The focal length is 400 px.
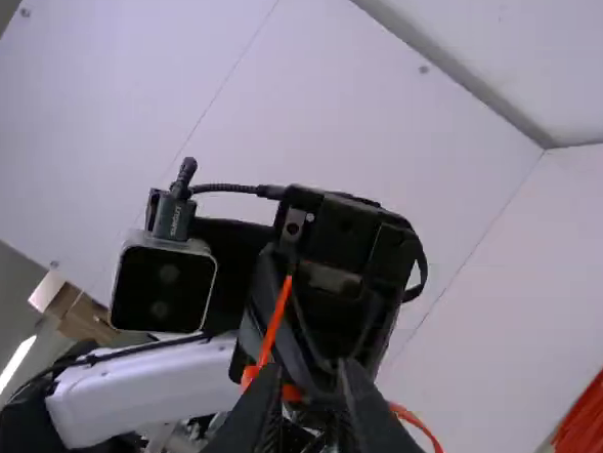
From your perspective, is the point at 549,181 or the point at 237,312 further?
the point at 549,181

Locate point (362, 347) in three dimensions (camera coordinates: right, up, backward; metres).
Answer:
(0.022, -0.044, -0.143)

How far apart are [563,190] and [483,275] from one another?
19.6 cm

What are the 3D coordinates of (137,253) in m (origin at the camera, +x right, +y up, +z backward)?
(-0.068, -0.011, -0.168)

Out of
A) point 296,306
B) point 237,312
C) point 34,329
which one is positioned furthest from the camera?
point 34,329

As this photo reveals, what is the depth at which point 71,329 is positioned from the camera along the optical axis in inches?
99.39

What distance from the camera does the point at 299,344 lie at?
132 mm

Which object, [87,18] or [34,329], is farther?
[34,329]

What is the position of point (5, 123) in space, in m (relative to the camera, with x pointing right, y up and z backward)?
(-0.539, 0.188, -0.740)

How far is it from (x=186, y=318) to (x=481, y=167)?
747mm

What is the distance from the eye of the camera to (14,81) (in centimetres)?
73.2

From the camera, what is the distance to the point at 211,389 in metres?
0.29

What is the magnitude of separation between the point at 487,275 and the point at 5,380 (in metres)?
4.20

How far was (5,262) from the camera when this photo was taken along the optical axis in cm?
284.8

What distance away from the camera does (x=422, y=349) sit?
0.75 metres

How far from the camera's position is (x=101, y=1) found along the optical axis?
72.3 centimetres

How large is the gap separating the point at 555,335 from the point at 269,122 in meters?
0.57

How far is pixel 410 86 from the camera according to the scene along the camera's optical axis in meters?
0.77

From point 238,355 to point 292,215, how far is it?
7.2cm

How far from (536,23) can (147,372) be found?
65.0 centimetres

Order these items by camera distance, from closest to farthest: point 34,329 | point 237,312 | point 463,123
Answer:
point 237,312
point 463,123
point 34,329

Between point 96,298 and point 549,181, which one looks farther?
point 96,298

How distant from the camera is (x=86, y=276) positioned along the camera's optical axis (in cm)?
77.8
